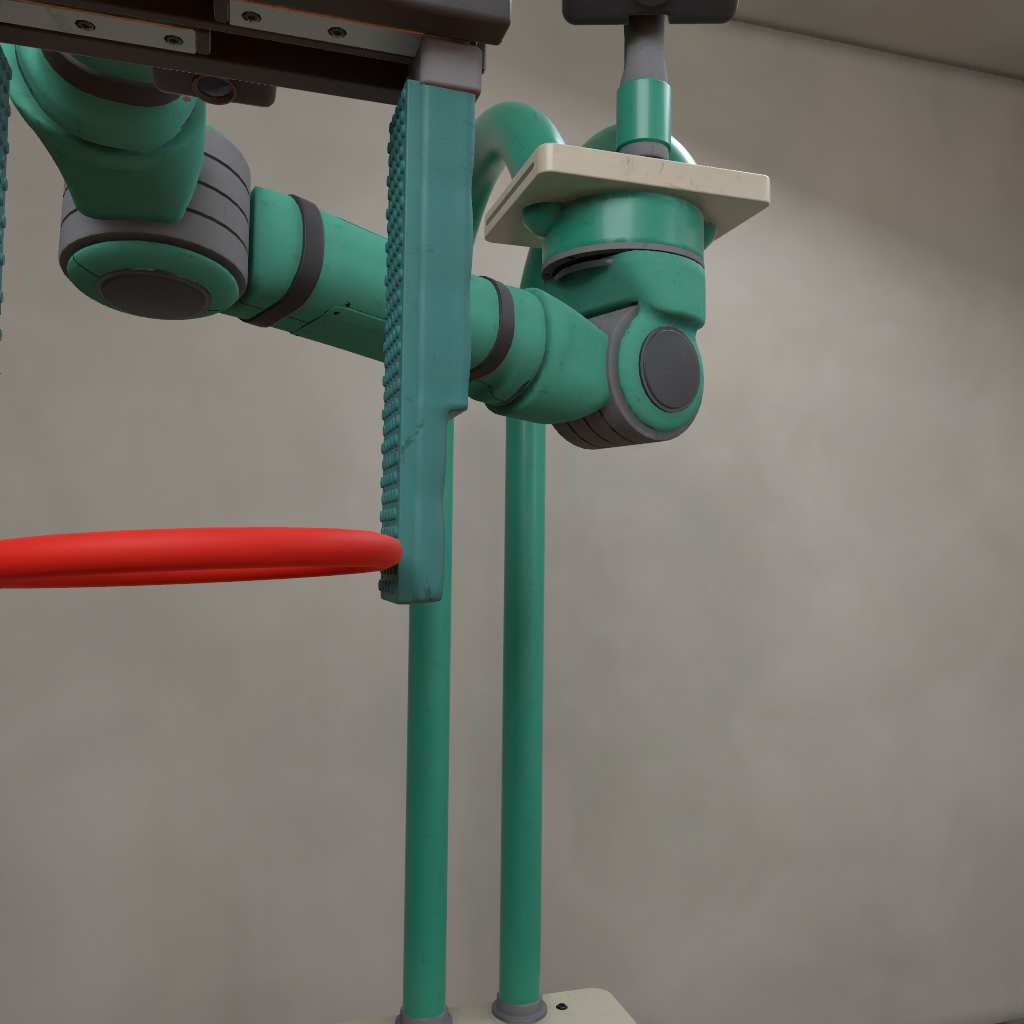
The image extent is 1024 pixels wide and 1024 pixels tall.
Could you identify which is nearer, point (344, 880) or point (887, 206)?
point (344, 880)

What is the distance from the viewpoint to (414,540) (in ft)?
0.671

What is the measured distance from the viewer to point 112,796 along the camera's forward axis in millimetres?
1579

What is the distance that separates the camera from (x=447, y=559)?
1286 millimetres

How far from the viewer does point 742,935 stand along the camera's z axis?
193.0 centimetres

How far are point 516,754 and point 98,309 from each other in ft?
3.462

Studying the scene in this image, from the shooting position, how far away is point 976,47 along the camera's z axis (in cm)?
210.5

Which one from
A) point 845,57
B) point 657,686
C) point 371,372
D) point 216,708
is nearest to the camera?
point 216,708

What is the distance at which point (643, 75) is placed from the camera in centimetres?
80.1

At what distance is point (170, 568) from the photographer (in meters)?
0.150

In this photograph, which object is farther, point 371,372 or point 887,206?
point 887,206

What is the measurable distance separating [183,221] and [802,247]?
178.9cm

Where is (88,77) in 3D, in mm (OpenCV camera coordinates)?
(-178, -183, 384)

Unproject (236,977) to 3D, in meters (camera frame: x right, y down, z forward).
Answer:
(-0.490, 0.829, 1.628)

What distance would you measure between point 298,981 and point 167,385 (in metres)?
1.101

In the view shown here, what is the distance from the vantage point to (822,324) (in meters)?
2.047

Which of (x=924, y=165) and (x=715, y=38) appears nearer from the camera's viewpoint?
(x=715, y=38)

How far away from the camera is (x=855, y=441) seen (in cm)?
206.1

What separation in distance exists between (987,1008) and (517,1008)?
1.438 meters

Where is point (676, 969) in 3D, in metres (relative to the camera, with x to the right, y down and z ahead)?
(0.338, 0.941, 1.882)

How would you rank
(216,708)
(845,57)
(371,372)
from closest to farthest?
(216,708)
(371,372)
(845,57)

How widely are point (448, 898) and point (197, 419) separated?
1.013 metres

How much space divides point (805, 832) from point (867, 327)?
1.133 m
